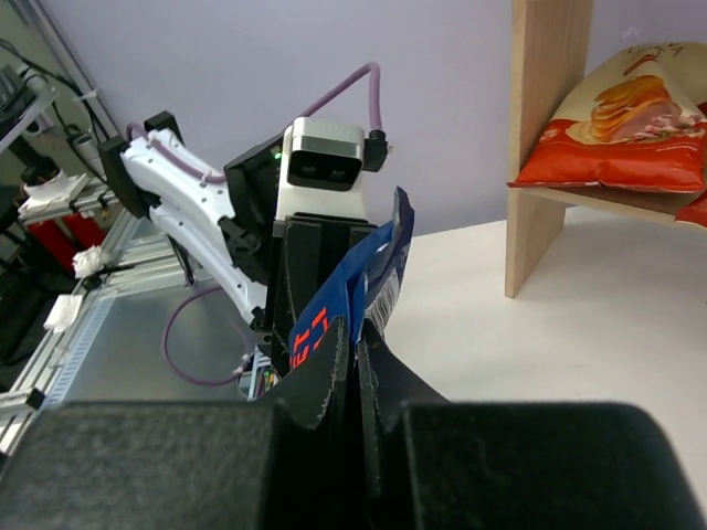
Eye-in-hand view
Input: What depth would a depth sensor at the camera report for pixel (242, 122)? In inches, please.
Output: 28.2 inches from the camera.
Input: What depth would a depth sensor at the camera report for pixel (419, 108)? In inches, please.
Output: 27.8 inches from the camera.
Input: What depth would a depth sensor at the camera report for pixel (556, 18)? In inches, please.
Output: 18.0 inches from the camera.
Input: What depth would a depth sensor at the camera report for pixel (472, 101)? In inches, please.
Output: 27.6 inches from the camera.
